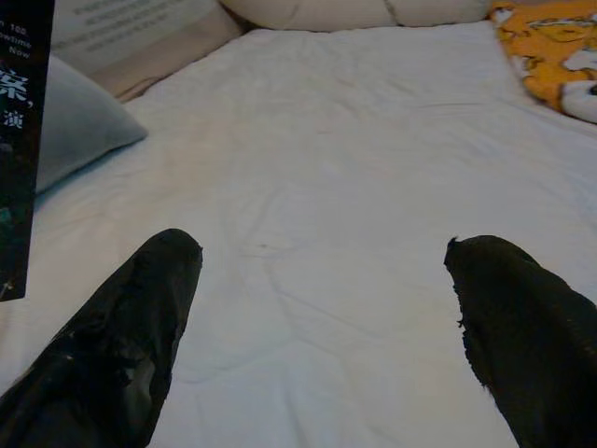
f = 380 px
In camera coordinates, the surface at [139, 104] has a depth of 71.7 cm.
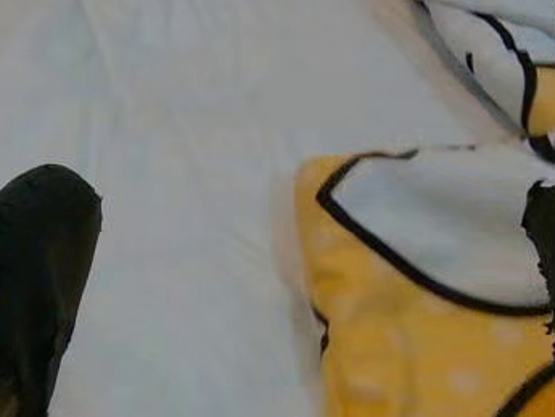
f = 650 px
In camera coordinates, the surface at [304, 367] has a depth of 24.2 cm.
